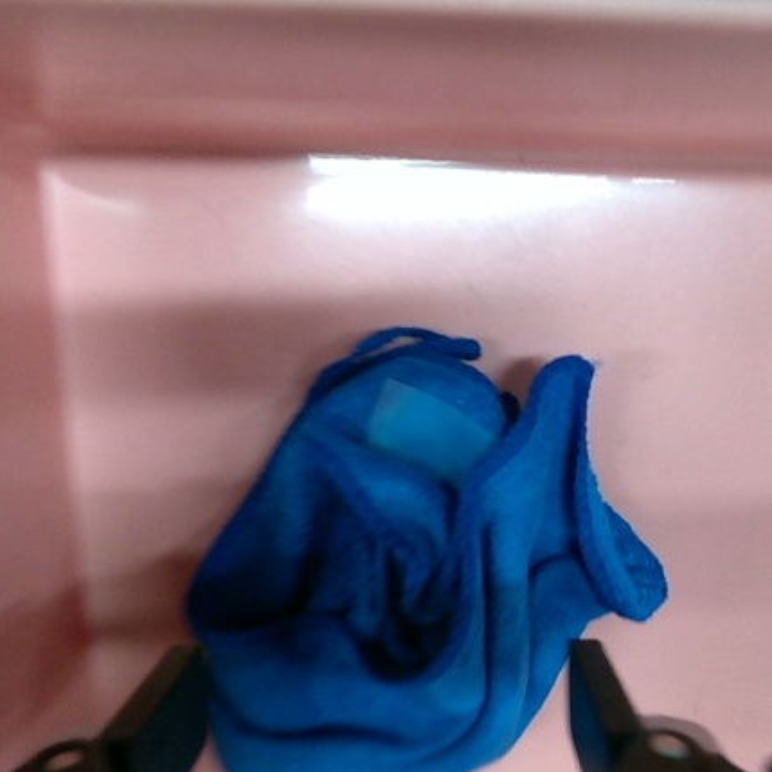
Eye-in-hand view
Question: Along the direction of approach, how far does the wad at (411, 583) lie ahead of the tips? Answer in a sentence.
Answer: Ignoring sideways offset, the wad at (411, 583) is ahead of the fingertips along the tool axis by 3.4 centimeters.

